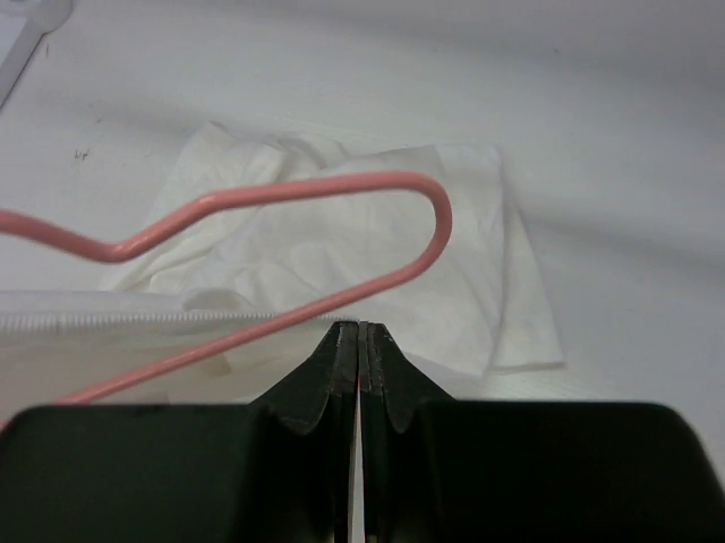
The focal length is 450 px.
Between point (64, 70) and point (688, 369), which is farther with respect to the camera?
point (64, 70)

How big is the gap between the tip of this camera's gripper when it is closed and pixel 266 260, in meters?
0.173

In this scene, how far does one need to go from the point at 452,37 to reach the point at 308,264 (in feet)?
0.796

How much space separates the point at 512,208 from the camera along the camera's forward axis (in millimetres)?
335

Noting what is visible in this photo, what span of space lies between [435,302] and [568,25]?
27.4 cm

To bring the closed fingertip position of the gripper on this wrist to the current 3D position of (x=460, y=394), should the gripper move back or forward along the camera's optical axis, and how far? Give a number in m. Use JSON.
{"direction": "forward", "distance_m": 0.151}

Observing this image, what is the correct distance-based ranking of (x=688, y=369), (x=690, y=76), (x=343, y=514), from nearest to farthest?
1. (x=343, y=514)
2. (x=688, y=369)
3. (x=690, y=76)

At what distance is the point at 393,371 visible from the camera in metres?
0.097

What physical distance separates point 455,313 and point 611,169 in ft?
0.559

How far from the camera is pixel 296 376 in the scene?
9.5 centimetres

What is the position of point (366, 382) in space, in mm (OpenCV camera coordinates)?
(2, 23, 92)

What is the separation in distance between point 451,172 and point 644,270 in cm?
15.3

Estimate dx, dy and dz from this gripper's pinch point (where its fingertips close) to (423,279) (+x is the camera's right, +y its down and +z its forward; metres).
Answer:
(0.044, -0.014, 0.160)

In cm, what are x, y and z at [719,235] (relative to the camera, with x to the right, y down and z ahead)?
(25.8, -2.4, 31.4)

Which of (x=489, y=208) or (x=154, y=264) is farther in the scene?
(x=154, y=264)

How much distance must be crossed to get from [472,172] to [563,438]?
311 mm

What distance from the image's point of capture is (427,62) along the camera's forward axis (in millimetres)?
382

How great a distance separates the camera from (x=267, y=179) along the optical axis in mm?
342

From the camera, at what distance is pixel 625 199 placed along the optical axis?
1.080 ft

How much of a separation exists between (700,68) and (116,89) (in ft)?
1.651

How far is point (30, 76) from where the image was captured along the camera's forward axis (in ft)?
1.406

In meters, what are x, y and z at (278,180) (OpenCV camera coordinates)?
(-0.062, -0.069, 0.343)

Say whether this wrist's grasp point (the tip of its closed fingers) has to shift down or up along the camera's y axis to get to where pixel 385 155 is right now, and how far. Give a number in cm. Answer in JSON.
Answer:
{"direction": "up", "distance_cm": 10.3}

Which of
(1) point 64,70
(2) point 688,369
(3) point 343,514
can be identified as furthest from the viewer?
(1) point 64,70

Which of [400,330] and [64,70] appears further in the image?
[64,70]

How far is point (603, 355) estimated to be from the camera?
30.0 centimetres

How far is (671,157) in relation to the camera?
334 mm
